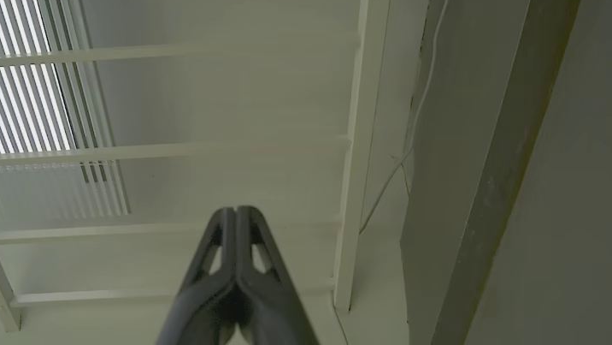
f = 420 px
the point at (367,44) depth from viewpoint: 73 cm
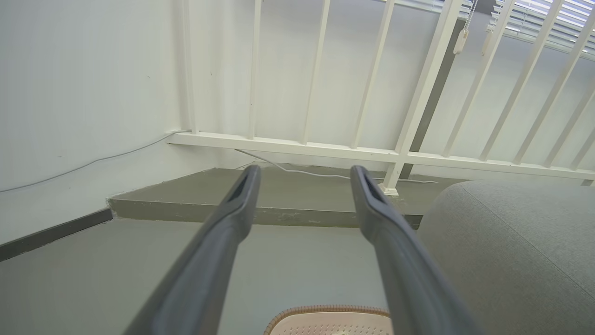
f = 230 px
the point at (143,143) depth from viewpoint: 68 cm
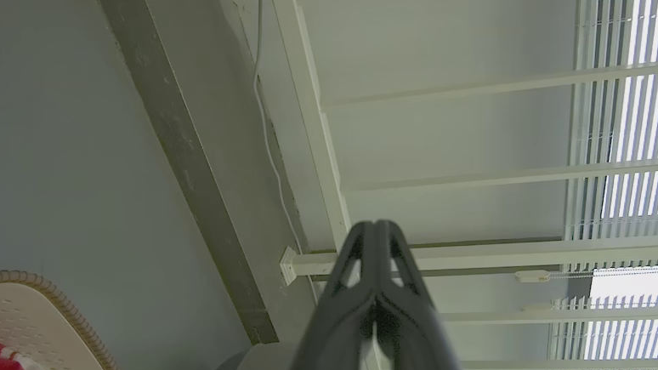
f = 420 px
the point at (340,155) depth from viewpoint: 108 cm
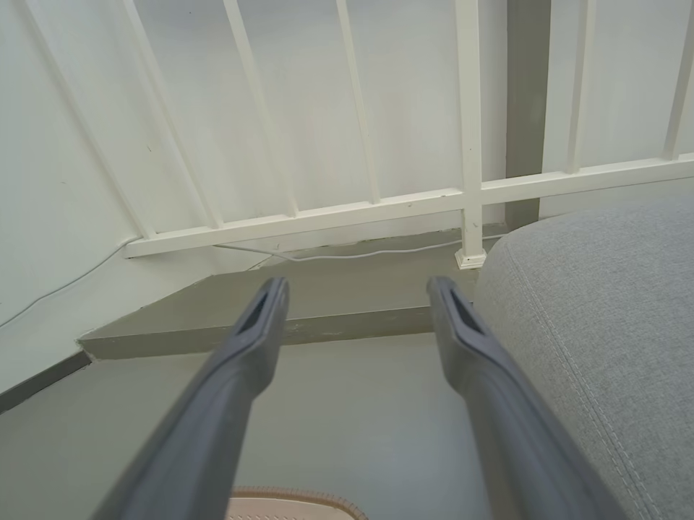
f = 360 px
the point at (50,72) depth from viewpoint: 68 cm
